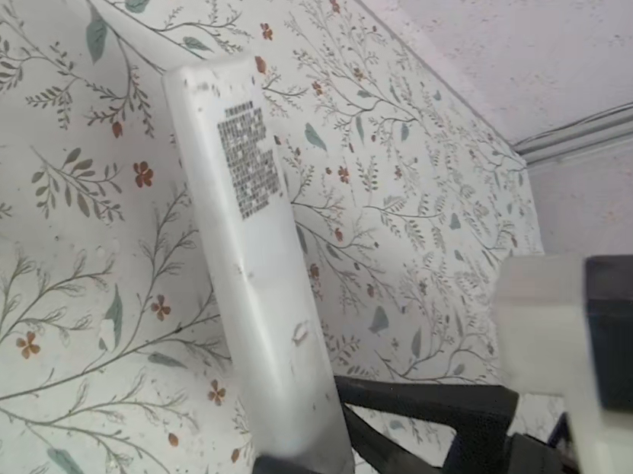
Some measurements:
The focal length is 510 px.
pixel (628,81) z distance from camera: 875 millimeters
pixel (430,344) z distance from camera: 560 millimeters
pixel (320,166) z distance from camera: 478 millimeters
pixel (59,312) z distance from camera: 244 millimeters
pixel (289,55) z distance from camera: 480 millimeters
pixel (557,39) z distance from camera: 788 millimeters
